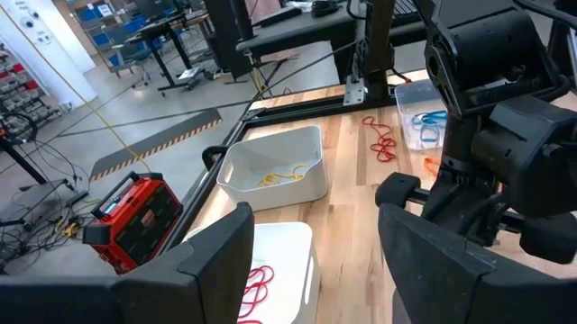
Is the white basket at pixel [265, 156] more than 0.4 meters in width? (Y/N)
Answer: N.
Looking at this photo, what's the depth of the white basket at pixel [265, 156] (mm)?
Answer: 627 millimeters from the camera.
